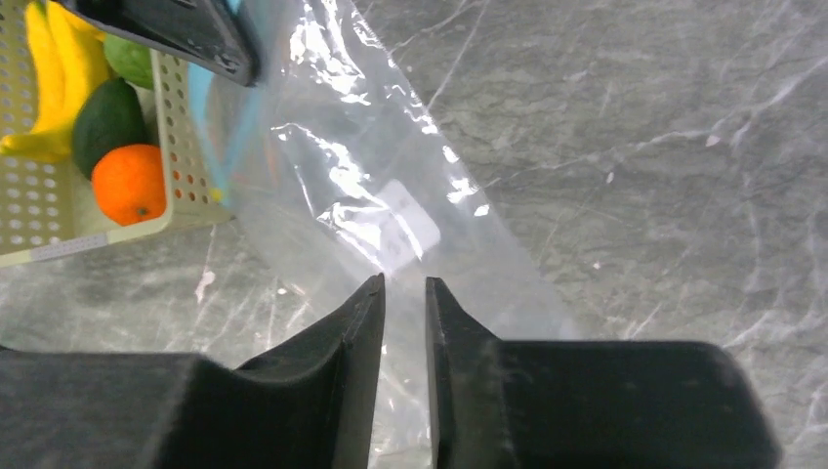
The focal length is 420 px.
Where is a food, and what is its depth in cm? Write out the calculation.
Location: (110, 127)
Opposite edges: (71, 146), (139, 104)
Apparent size = √((139 − 71)² + (146 − 104)²) = 80 px
True size ≈ 6.8 cm
Distance = focal length × true size ÷ apparent size = 420 × 6.8 ÷ 80 = 35.7 cm
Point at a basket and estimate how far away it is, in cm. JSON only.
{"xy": [56, 225], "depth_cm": 42.2}
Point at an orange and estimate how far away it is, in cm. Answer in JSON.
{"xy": [128, 175], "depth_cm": 34.2}
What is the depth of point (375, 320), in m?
0.12
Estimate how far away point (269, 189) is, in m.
0.39
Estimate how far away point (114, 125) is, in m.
0.38
